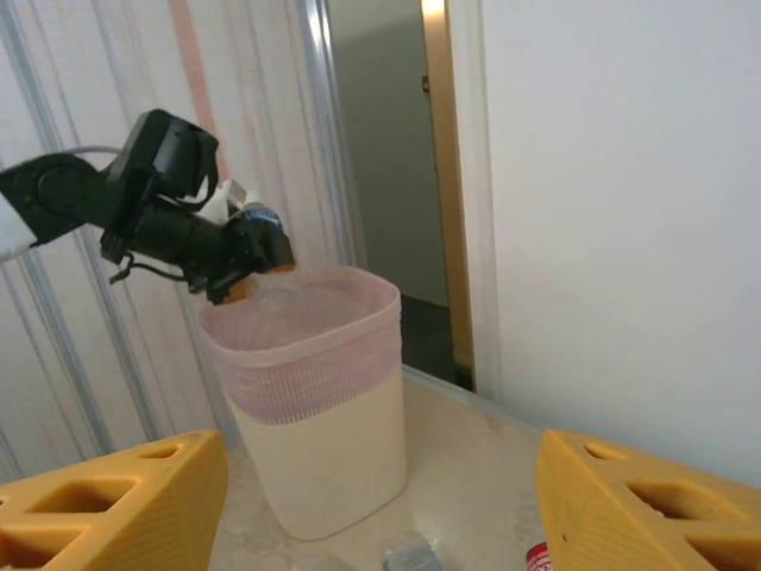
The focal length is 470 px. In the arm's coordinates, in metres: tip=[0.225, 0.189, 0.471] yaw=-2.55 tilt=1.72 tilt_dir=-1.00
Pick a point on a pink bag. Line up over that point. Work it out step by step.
Pink bag: at (304, 357)
Where the gripper would land: below the picture
Gap right in the picture ≈ -0.109 m
Gap up in the picture ≈ 0.390 m
Picture right, in the arm's axes = (cos(yaw), sin(yaw)) = (cos(-2.55), sin(-2.55)) = (-0.830, -0.558)
Picture up, in the arm's axes = (-sin(yaw), cos(yaw)) = (0.558, -0.830)
Move = gap right × picture right + gap up × picture up = -0.109 × (-0.830, -0.558) + 0.390 × (0.558, -0.830) = (0.308, -0.263) m
Target = tip + move = (0.225, 0.189) + (0.308, -0.263) = (0.533, -0.074) m
Length of the move = √(0.308² + (-0.263)²) = 0.405 m
Lined up before the move (within 0.02 m)? 0.405 ≥ 0.02, so no
